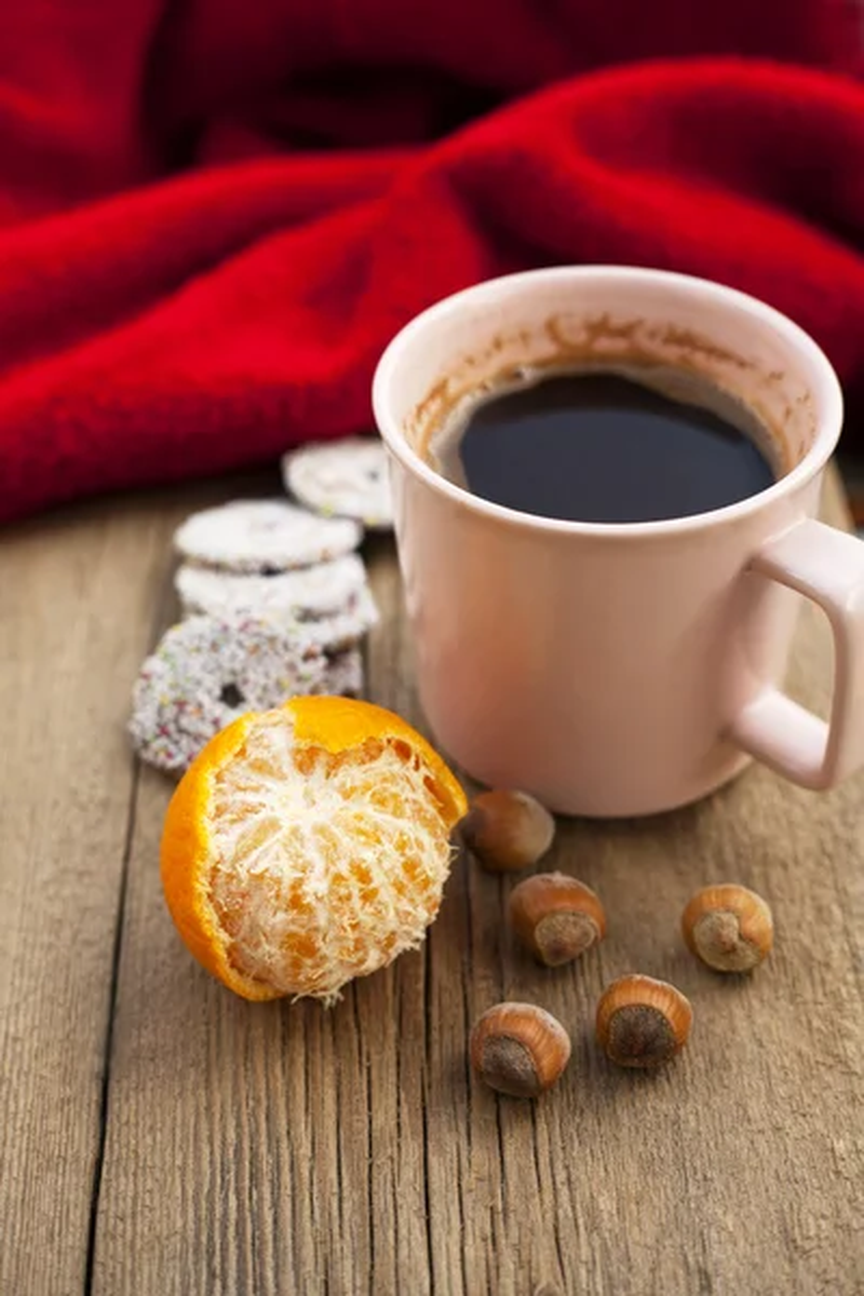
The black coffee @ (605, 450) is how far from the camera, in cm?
45.4 cm
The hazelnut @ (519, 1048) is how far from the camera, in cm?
39.6 cm
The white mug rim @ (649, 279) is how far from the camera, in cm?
45.3 cm
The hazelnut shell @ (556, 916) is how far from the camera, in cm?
41.7 cm
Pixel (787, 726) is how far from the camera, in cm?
43.0 cm
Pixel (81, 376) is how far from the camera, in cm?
51.8 cm
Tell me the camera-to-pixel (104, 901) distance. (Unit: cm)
43.8 cm
